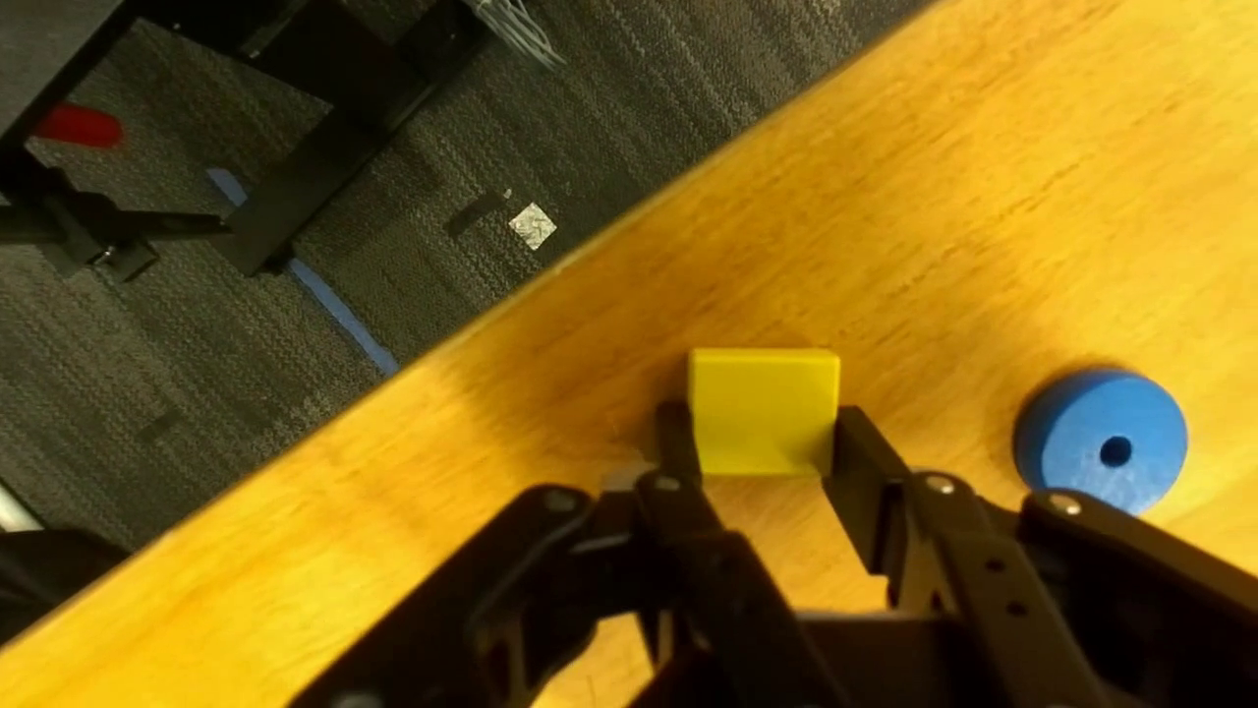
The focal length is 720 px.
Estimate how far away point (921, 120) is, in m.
0.158
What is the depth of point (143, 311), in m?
1.014
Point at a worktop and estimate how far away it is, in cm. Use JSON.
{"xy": [452, 422], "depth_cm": 16.6}
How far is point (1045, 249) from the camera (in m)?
0.166
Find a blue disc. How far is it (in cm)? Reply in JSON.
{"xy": [1091, 434], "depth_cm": 16.7}
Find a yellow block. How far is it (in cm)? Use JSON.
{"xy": [765, 413], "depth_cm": 15.6}
